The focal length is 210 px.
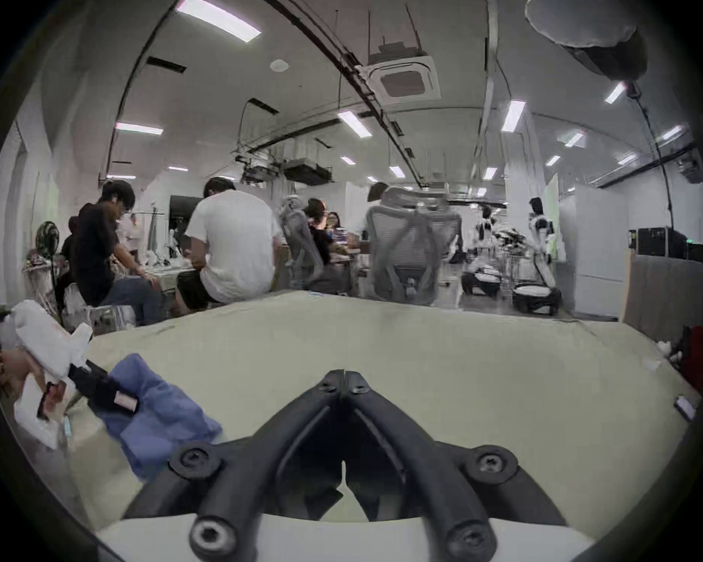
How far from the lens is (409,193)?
0.935 metres

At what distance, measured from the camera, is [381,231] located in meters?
1.036

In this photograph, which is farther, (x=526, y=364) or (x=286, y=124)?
(x=286, y=124)

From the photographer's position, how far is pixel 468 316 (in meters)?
0.801

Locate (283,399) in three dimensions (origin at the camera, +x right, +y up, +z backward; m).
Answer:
(-0.120, -0.211, -0.332)

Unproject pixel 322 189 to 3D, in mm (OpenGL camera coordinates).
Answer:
(-977, 3076, -6701)

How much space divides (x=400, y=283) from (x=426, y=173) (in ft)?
23.273

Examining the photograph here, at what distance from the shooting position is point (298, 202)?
1507 mm

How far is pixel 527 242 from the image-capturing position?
2074 millimetres

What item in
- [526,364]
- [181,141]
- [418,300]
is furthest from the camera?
[181,141]

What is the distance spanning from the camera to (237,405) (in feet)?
0.969

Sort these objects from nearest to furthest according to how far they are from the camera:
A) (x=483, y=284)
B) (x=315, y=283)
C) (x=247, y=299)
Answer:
(x=247, y=299) < (x=315, y=283) < (x=483, y=284)

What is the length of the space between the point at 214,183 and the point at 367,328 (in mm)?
1236

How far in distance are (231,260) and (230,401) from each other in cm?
86.0

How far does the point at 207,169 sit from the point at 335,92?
4.372 meters

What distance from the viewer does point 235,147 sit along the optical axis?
5.113 metres

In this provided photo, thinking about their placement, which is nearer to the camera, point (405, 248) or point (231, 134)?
point (405, 248)

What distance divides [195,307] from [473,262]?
382.2 centimetres

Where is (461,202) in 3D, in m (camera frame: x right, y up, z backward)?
(3.710, 2.632, -6.282)

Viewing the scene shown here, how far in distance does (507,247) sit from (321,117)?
17.929 feet

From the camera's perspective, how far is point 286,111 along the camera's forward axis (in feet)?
15.292

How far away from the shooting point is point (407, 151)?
6.250 metres

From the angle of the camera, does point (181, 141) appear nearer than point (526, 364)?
No
